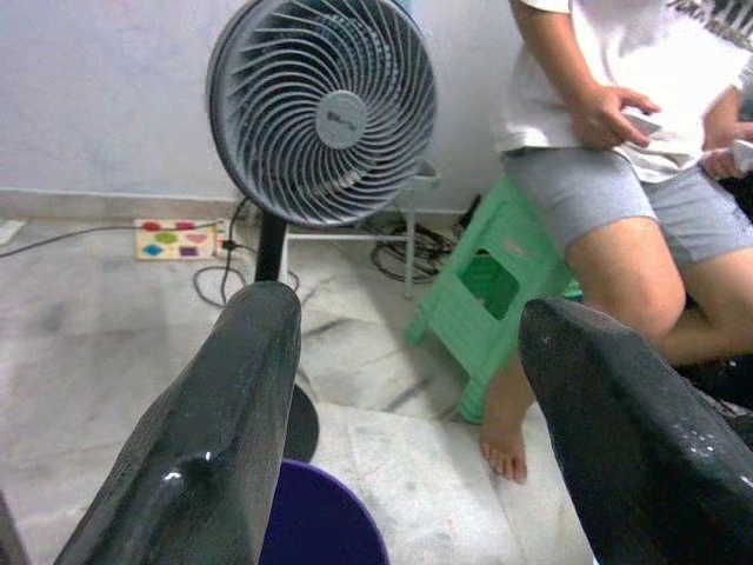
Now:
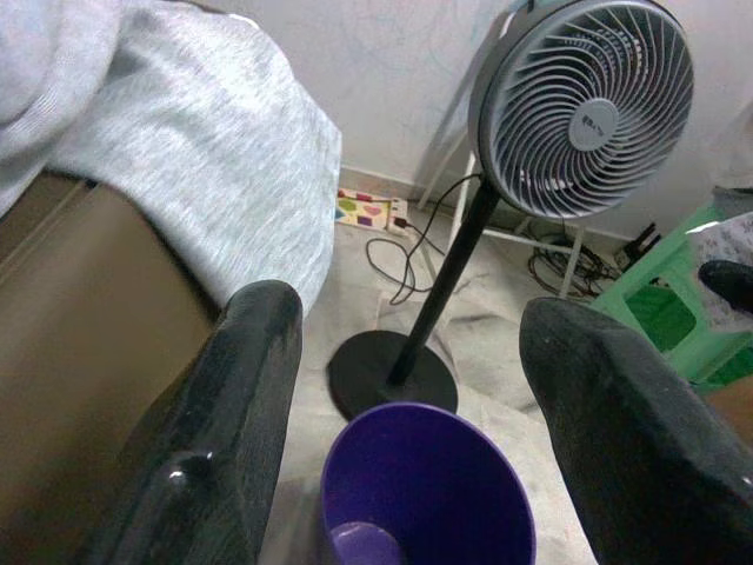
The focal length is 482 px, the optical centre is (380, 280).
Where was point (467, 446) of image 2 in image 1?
[305, 487]
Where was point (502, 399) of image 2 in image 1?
[367, 405]
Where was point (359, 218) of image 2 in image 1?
[182, 249]
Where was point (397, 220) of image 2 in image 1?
[223, 243]
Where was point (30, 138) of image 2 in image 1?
out of view
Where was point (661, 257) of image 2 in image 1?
[479, 229]
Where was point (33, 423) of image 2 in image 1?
out of view
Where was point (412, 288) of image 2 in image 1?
hidden
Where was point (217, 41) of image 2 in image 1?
out of view
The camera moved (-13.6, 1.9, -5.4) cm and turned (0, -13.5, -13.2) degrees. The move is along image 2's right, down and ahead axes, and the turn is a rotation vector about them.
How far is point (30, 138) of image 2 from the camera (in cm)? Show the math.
In image 1: out of view, so can't triangulate
Depth by eye ≈ 11.4 cm
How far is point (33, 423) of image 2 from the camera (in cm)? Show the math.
In image 1: out of view, so can't triangulate
Depth by eye ≈ 11.9 cm
